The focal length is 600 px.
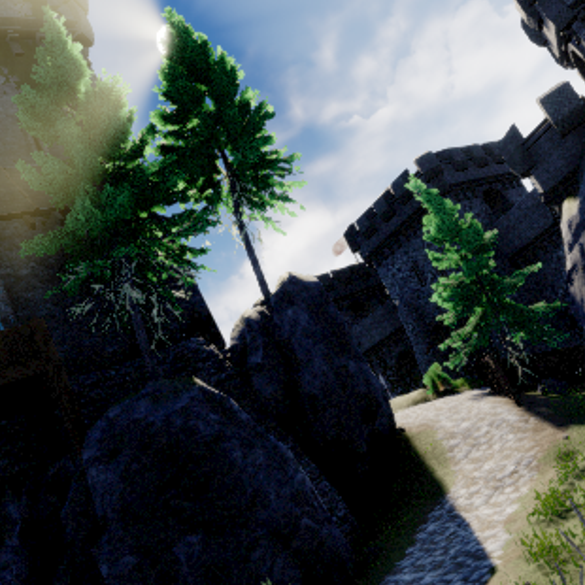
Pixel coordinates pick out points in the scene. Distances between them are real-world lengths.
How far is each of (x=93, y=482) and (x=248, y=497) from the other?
359 centimetres

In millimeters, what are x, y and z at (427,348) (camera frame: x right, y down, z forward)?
(10474, 4275, 45791)

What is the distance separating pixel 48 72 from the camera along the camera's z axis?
1919 cm

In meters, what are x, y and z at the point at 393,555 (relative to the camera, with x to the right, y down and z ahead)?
(2.48, 6.36, 14.53)

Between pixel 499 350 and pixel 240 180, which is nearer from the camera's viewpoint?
pixel 240 180

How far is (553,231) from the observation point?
122 ft

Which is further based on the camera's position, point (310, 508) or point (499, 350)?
point (499, 350)

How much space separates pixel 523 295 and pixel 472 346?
15705 mm

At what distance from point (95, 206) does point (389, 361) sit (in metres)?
41.8

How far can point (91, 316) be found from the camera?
20.0 meters

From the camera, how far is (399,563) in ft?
44.5

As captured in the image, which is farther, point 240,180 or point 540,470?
point 240,180

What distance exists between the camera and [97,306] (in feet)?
66.2

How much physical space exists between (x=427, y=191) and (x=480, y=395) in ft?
31.3

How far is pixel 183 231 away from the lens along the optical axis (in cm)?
1749

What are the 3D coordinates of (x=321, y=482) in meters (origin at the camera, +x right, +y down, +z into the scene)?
(0.97, 5.89, 18.80)

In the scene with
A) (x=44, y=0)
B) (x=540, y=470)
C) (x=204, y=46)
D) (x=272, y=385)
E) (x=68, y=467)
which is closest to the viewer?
(x=540, y=470)

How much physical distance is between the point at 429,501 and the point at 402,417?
26.6 feet

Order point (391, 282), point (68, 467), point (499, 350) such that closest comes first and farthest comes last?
point (68, 467), point (499, 350), point (391, 282)

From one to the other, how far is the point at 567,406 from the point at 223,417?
10891mm

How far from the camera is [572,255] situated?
24.0 metres

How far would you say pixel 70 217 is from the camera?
1623 cm

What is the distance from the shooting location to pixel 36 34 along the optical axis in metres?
27.6
